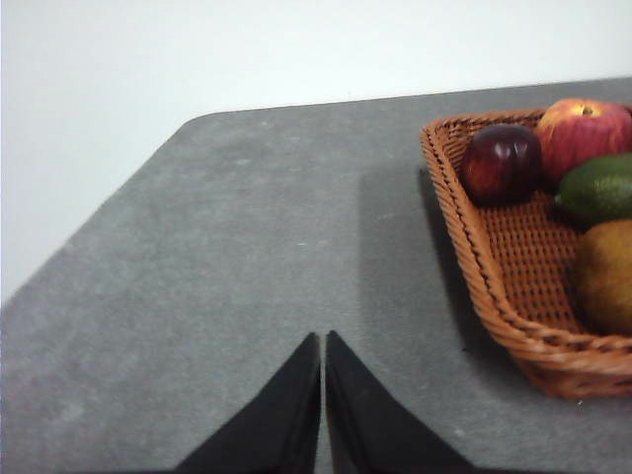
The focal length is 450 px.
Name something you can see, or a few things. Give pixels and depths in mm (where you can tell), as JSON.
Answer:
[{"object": "basket", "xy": [514, 296]}, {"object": "green fruit", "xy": [601, 188], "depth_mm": 306}, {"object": "dark purple fruit", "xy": [502, 163], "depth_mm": 343}, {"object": "red apple", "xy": [585, 133], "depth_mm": 338}, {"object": "golden-brown fruit", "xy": [603, 275], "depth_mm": 238}]

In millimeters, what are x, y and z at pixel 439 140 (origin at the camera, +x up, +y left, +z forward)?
(86, -104, 400)

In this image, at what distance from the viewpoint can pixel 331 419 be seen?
113mm

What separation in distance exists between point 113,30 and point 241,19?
19.4 centimetres

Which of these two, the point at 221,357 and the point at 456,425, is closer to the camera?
the point at 456,425

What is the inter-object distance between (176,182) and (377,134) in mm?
256

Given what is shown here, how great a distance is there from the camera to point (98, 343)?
11.86 inches

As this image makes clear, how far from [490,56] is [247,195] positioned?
43.8 centimetres

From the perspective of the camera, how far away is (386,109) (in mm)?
661

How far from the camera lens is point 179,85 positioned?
702 mm

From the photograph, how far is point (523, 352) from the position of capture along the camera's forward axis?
0.633ft

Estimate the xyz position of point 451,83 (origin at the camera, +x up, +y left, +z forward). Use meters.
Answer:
(0.235, -0.195, 0.685)

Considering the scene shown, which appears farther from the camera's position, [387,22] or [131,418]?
[387,22]

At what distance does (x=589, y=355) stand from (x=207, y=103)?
0.660 metres

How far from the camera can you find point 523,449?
21.2 centimetres

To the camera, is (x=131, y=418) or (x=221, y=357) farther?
(x=221, y=357)

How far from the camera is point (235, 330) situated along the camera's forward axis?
299 mm

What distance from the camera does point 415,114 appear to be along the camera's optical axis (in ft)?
2.066
